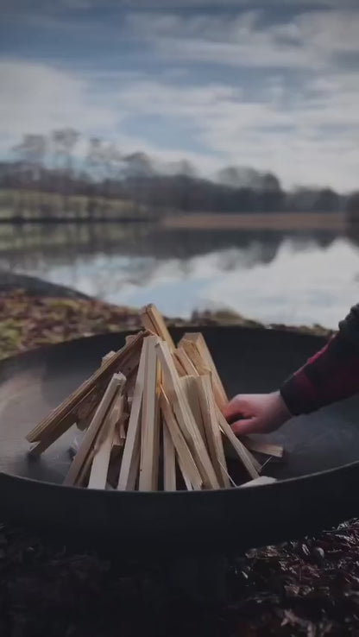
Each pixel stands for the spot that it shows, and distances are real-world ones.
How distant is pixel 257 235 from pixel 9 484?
3.13m

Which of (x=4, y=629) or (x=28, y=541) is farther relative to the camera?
(x=28, y=541)

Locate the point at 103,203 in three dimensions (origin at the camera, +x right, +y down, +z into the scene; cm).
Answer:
(-47, -71, 425)

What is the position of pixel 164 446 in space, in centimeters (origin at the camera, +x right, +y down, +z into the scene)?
(-3, 23, 122)

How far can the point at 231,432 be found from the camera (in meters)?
1.30

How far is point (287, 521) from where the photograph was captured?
1.03 meters

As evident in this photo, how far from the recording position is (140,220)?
423 centimetres

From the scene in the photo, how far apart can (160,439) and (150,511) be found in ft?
0.95

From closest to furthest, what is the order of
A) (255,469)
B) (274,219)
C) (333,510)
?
(333,510) < (255,469) < (274,219)

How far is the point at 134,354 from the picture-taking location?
133 cm

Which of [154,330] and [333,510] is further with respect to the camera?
[154,330]

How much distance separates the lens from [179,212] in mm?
4051

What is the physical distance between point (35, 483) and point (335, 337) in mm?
614

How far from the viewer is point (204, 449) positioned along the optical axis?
1.21 meters

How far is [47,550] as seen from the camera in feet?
4.60

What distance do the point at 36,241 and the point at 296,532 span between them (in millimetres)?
3675

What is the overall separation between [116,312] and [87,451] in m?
2.47

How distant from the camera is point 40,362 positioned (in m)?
1.68

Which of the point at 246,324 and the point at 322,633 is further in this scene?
the point at 246,324

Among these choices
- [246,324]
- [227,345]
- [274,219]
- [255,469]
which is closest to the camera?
[255,469]

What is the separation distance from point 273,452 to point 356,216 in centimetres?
280

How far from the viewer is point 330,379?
4.20 ft

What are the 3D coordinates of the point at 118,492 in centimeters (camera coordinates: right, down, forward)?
(-8, 24, 96)
